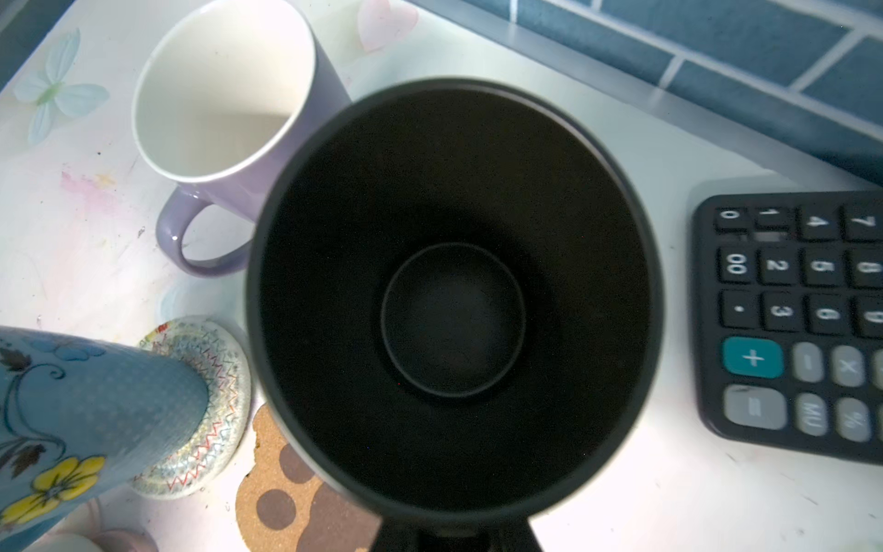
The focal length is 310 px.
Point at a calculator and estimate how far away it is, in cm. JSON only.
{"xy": [787, 324], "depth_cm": 14.9}
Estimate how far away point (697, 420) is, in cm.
16.3
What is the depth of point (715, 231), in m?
0.166
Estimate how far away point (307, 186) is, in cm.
6.9
